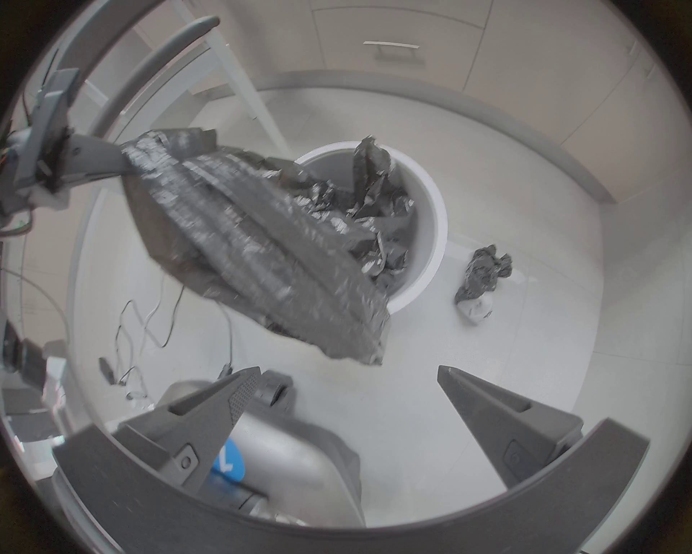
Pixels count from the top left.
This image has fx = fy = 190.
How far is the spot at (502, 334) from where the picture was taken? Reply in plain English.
Maybe 37.2 cm.
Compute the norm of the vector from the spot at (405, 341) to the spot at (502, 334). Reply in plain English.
I'd say 25.7 cm.
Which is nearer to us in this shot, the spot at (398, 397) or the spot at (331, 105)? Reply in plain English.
Looks like the spot at (398, 397).
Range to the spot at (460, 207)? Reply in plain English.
Maybe 41.6 cm.
